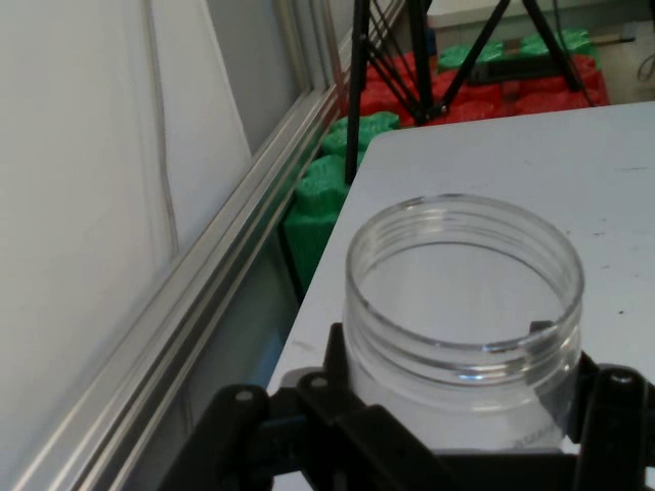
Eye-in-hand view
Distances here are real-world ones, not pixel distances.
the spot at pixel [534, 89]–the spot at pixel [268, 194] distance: 0.455m
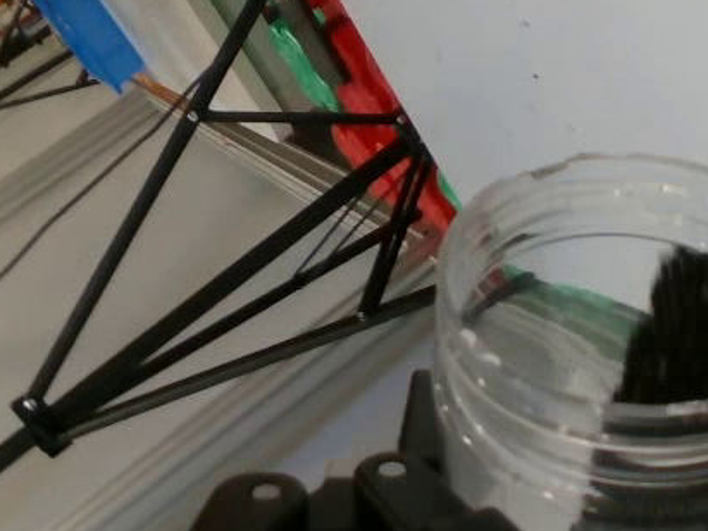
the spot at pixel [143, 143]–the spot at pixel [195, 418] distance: 1.488m
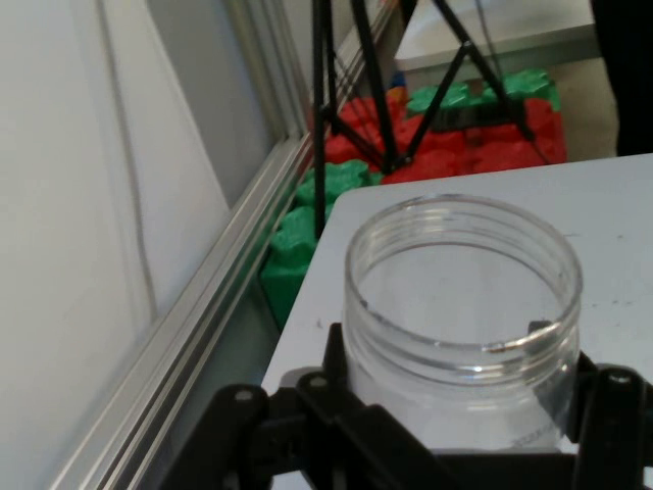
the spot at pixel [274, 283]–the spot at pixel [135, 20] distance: 0.395m
